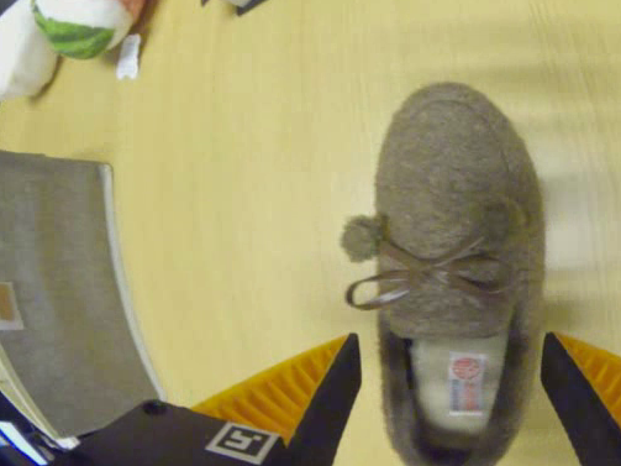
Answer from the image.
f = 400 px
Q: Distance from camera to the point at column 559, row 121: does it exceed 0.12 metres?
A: Yes.
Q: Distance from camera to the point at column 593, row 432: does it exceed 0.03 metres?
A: Yes.
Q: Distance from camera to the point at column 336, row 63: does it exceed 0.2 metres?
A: Yes.
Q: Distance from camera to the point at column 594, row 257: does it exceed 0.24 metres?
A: No.
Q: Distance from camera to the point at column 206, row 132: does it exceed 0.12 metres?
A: Yes.
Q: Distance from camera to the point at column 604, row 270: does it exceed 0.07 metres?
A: Yes.
